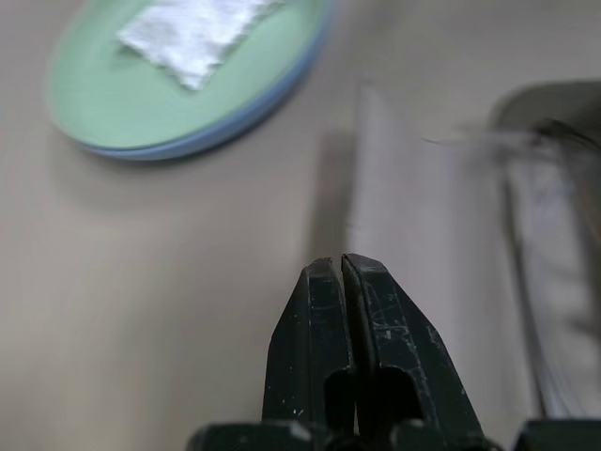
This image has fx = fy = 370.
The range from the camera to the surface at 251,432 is 5.1 cm.
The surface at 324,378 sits 6.0 cm from the camera.
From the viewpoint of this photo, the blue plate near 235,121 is 21.1 cm away.
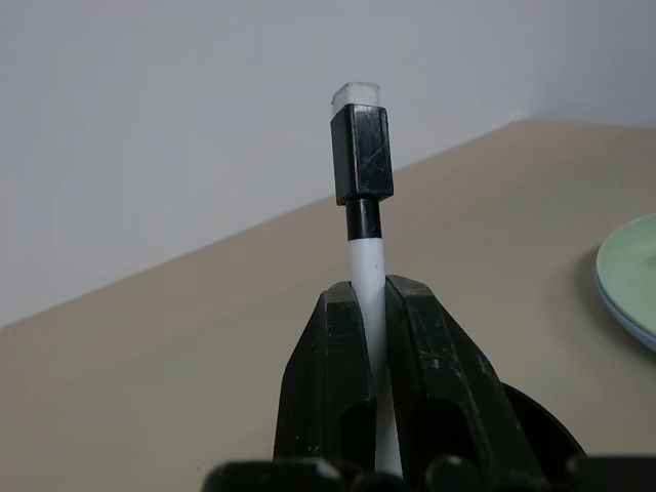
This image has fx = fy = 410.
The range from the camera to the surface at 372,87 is 10.0 cm.
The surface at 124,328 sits 44.8 cm from the camera.
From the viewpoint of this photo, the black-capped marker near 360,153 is 9.5 cm away.
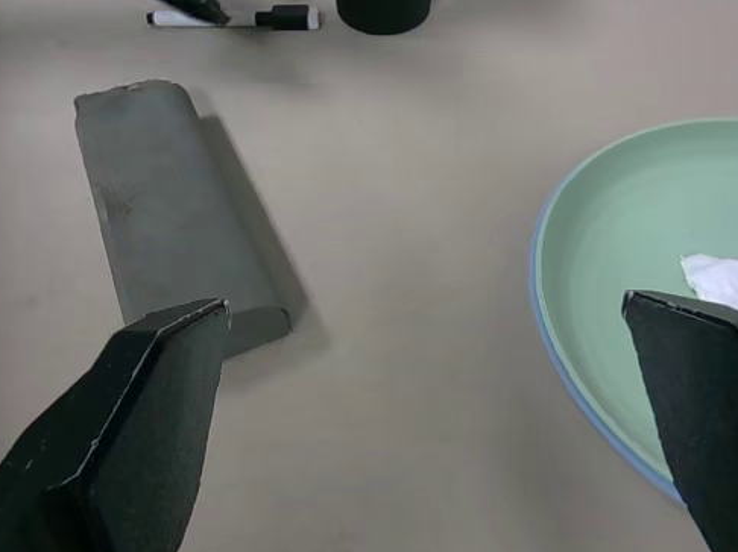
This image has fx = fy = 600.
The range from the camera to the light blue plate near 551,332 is 22.5 cm.
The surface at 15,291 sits 28.3 cm from the camera.
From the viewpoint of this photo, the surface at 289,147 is 32.6 cm away.
